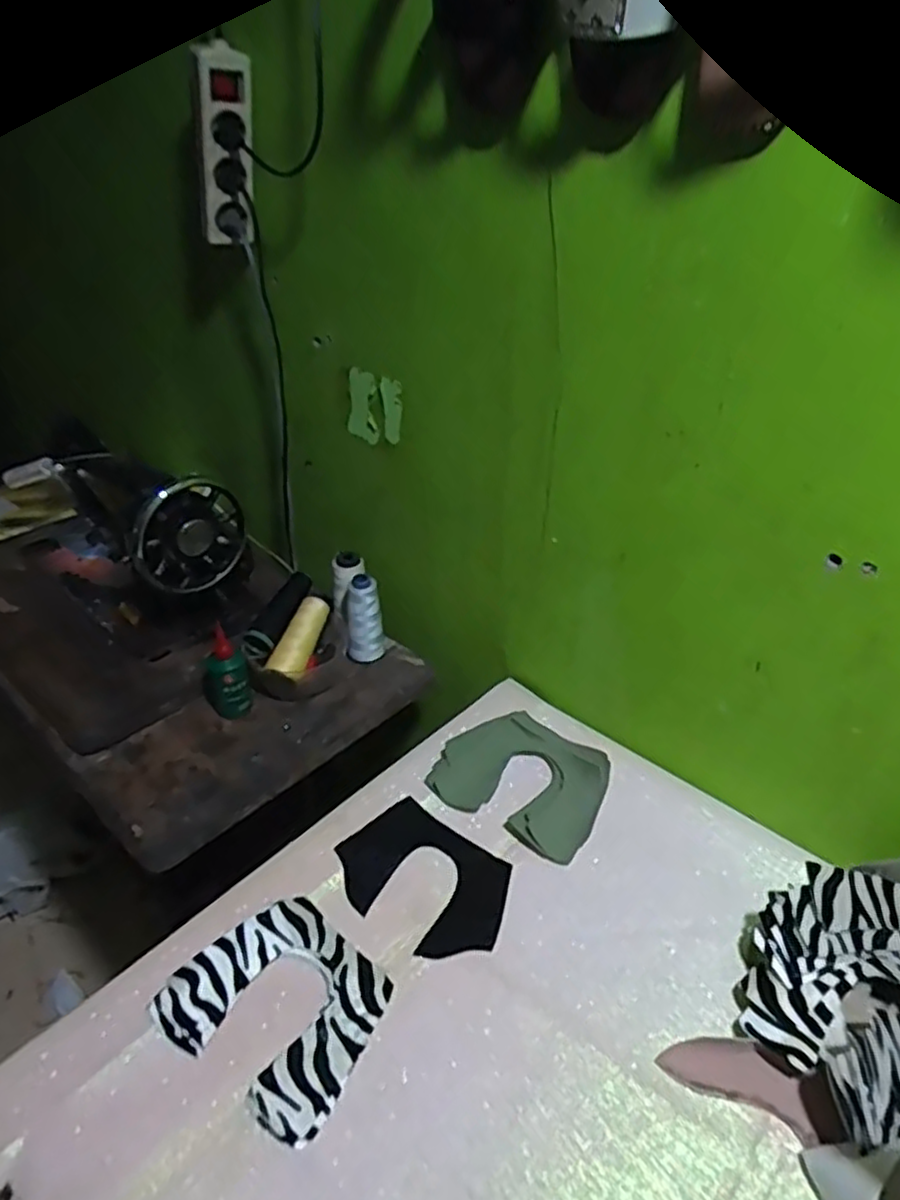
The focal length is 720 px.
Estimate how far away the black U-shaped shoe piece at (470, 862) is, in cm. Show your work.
Edges: (338, 844), (494, 947)
Actual size ~ 17.0 cm
Size in pixels = sqrt((494 - 338)**2 + (947 - 844)**2) = 187 px
Distance from the camera = focal length * actual size / size in pixels = 720 * 17.0 / 187 = 65.5 cm
